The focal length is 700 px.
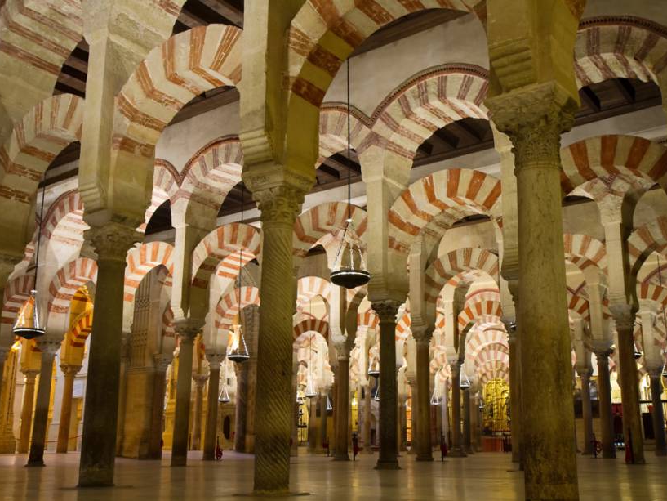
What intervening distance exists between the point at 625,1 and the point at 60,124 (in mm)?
5462

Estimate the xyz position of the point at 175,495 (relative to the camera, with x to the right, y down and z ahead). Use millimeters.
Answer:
(-1022, 1589, 4574)

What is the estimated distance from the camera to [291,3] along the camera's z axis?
17.9ft

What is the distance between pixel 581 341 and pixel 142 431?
9.09 m

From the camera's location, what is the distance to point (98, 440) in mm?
5558

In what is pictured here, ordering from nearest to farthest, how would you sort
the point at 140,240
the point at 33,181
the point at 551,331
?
the point at 551,331, the point at 140,240, the point at 33,181

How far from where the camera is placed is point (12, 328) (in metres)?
12.1

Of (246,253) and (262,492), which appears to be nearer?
(262,492)

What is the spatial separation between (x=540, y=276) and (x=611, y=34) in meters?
4.02

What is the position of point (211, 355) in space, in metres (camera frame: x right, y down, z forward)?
(-2.14, 1.84, 12.31)

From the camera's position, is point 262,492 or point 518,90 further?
point 262,492

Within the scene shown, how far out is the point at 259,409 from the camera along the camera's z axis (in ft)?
15.7

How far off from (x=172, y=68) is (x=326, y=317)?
10496 mm

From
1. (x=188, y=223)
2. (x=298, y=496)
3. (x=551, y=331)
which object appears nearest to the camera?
(x=551, y=331)

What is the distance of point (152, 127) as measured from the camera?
6.28m

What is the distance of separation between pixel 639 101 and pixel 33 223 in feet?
24.1

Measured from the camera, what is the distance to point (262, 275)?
16.4ft

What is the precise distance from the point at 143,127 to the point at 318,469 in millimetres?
4286

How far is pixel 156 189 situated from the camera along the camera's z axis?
9945 millimetres

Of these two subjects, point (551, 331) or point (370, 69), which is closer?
point (551, 331)

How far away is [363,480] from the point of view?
591 cm

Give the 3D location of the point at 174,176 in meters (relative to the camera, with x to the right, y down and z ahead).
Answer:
(-2.22, -1.02, 9.82)

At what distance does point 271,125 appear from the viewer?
5.04 metres
